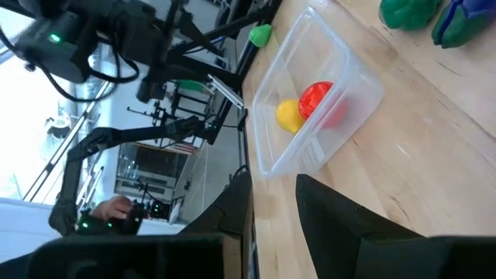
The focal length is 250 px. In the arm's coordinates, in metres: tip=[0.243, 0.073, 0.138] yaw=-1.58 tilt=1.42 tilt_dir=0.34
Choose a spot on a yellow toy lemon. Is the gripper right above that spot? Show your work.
Yellow toy lemon: at (290, 119)
Going straight down, the gripper lands at: (493, 246)
Error right in the picture ≈ -0.098 m
Error up in the picture ≈ 0.213 m
Picture right, in the arm's axes = (cos(yaw), sin(yaw)) = (cos(-1.58), sin(-1.58)) = (-0.009, -1.000)
Picture up, in the arm's axes = (-sin(yaw), cos(yaw)) = (1.000, -0.009)
Move = error right × picture right + error up × picture up = -0.098 × (-0.009, -1.000) + 0.213 × (1.000, -0.009) = (0.214, 0.096) m
Goal = tip + move = (0.243, 0.073) + (0.214, 0.096) = (0.457, 0.169) m
Length of the move = √(0.214² + 0.096²) = 0.235 m
Lined up (within 0.02 m)? 0.235 ≥ 0.02, so no
